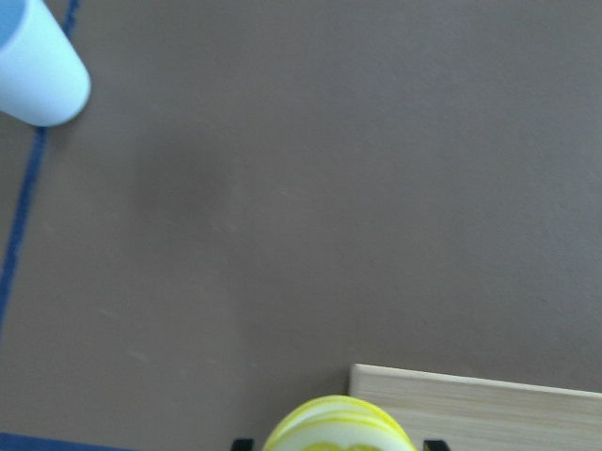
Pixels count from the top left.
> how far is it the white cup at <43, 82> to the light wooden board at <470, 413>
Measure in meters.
0.314
